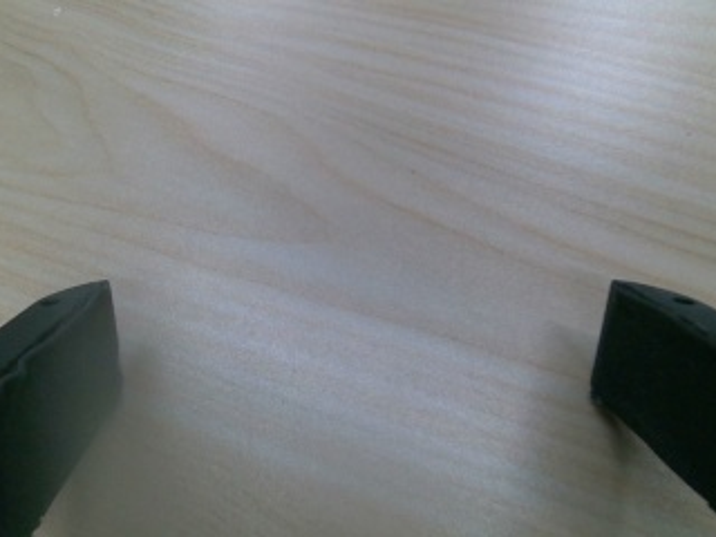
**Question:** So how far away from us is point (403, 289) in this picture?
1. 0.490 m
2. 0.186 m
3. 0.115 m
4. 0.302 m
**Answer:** 3

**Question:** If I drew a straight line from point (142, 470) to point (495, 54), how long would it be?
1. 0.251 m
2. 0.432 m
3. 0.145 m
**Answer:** 3

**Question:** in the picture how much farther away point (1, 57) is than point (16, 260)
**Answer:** 0.026 m

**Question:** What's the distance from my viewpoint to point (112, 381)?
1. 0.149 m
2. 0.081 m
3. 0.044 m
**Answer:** 2

